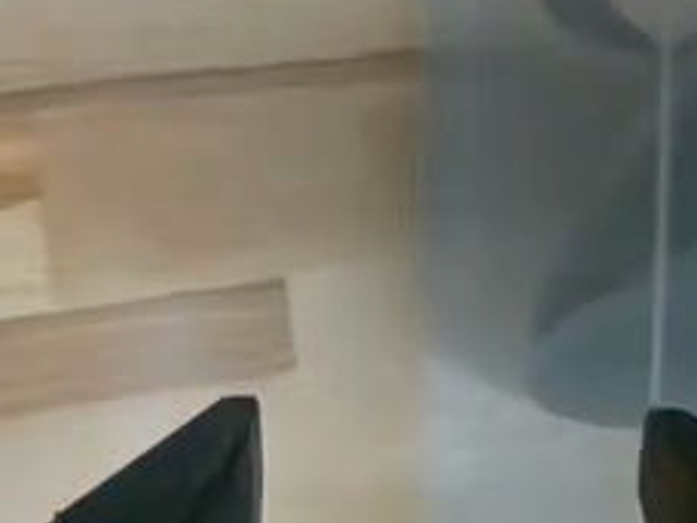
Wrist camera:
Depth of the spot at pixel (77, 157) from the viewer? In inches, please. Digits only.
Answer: 8.7
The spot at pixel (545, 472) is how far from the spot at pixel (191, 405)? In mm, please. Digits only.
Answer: 99
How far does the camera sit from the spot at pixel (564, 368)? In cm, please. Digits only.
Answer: 26.5
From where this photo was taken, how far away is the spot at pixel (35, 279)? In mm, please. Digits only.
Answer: 220
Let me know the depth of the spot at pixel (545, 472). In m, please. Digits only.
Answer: 0.267
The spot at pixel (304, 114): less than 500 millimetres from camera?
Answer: Yes.
